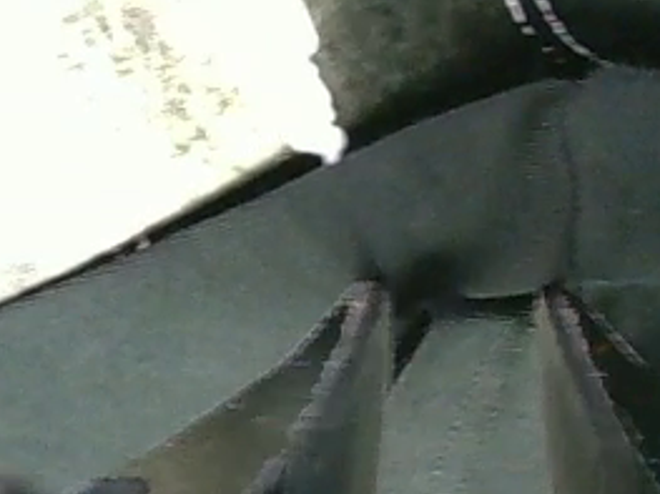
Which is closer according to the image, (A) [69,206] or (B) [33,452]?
(A) [69,206]

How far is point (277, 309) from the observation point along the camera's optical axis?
6.02 inches

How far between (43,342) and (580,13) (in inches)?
3.91

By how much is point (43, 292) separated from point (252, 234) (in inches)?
1.45

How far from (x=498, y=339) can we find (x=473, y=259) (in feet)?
0.054

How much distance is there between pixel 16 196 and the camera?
148mm

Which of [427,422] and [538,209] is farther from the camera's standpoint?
[427,422]

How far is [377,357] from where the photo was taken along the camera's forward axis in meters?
0.132

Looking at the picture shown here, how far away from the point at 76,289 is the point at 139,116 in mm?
35

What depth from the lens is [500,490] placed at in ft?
0.547

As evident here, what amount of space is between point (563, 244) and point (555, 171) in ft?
0.043

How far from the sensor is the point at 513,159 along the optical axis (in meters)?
0.129

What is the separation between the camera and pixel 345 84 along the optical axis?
0.423 ft

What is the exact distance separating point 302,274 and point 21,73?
0.155 feet

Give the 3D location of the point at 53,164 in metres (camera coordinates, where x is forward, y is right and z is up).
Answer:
(0.143, -0.038, 0.012)

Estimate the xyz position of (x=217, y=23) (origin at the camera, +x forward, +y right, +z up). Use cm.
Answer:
(12.5, -1.4, 2.8)

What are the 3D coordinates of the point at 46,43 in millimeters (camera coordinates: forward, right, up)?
(130, -36, 26)

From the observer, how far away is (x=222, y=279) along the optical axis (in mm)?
151

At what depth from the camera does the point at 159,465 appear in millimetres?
88

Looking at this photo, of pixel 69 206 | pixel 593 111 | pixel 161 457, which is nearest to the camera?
pixel 161 457

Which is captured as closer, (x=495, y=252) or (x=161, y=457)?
(x=161, y=457)

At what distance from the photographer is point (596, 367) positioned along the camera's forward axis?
10.8 cm

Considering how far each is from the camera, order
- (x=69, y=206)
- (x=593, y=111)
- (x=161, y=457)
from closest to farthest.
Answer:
(x=161, y=457), (x=593, y=111), (x=69, y=206)
